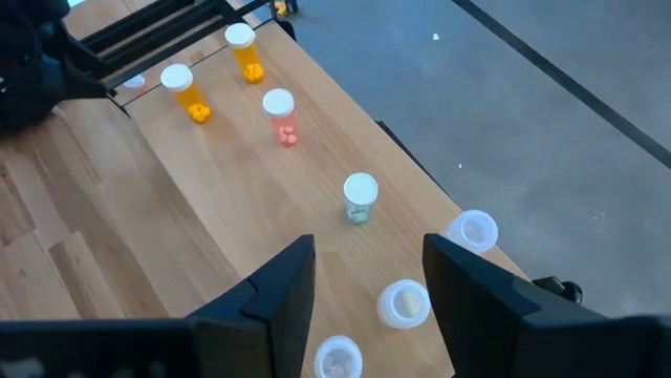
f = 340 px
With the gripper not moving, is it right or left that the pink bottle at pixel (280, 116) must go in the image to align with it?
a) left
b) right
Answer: b
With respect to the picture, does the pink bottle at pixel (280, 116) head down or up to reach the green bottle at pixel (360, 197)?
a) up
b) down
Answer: b
